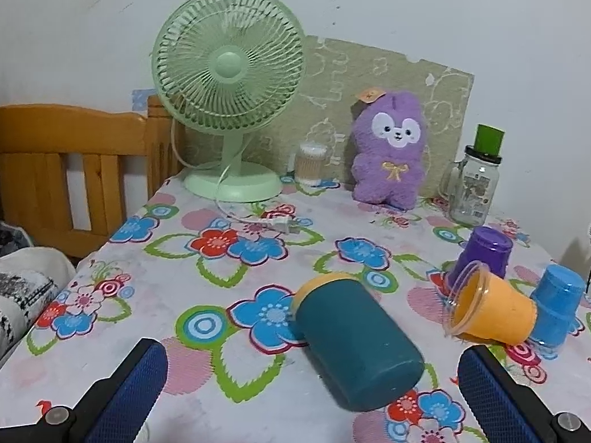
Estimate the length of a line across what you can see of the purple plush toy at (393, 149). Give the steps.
Real size ≈ 12.7 cm
Opposite edges: (355, 148), (424, 151)
Size in pixels = √((424 - 355)² + (151 - 148)²) = 69 px
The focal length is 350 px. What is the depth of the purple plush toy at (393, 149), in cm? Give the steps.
Distance = focal length · real size / size in pixels = 350 · 12.7 / 69 = 64.4 cm
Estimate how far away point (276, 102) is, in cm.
47.4
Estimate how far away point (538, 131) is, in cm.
66.2
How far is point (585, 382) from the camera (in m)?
0.266
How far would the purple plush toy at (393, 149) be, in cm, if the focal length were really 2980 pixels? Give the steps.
Distance = focal length · real size / size in pixels = 2980 · 12.7 / 69 = 548.5 cm
